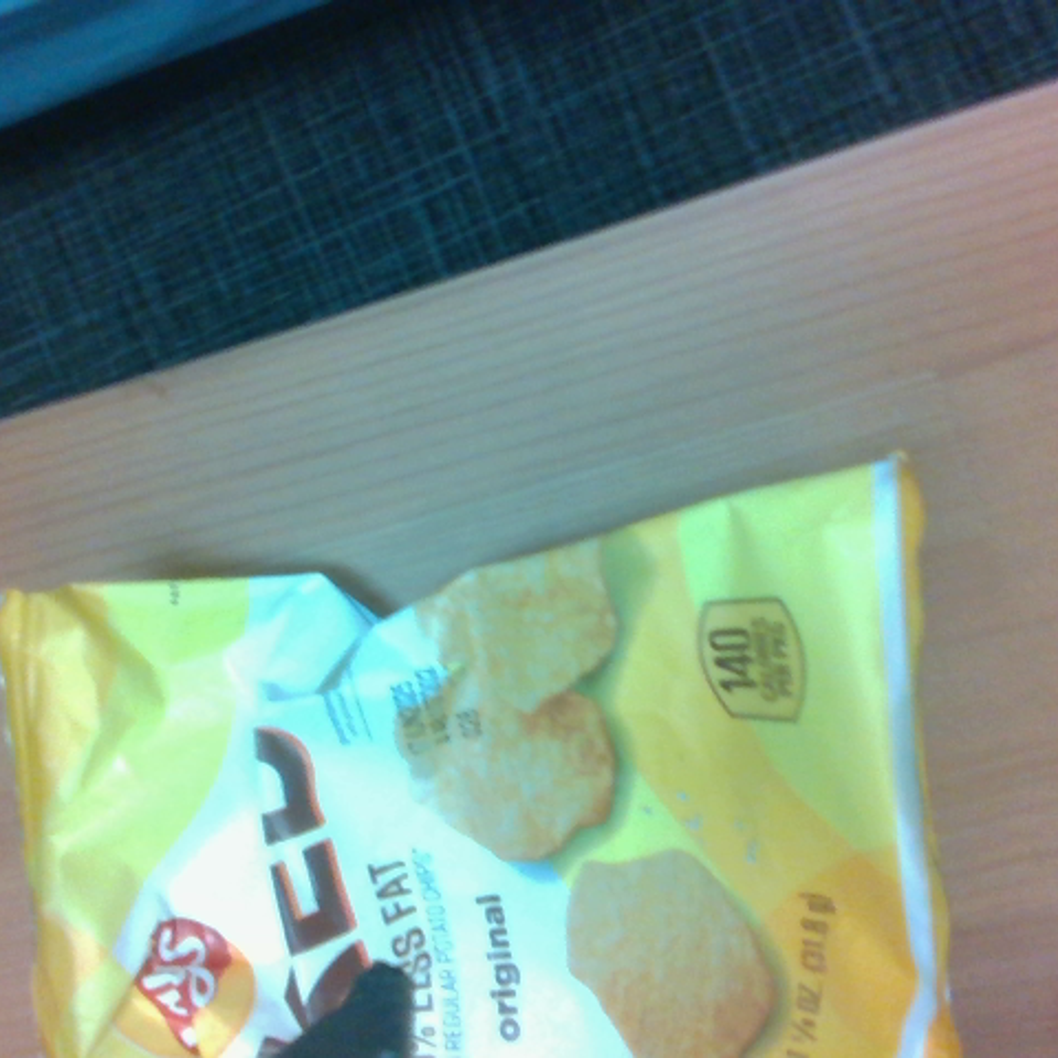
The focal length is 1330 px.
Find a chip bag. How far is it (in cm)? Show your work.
Pixel: (605, 792)
Edges: (24, 820), (919, 757)
Size in the image = √((919 - 24)² + (820 - 757)²) = 897 px
Real size ≈ 14.2 cm
Distance = focal length × real size / size in the image = 1330 × 14.2 / 897 = 21.1 cm
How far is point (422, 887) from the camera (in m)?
0.230
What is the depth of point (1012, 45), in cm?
67.7
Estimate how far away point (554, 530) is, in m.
0.236
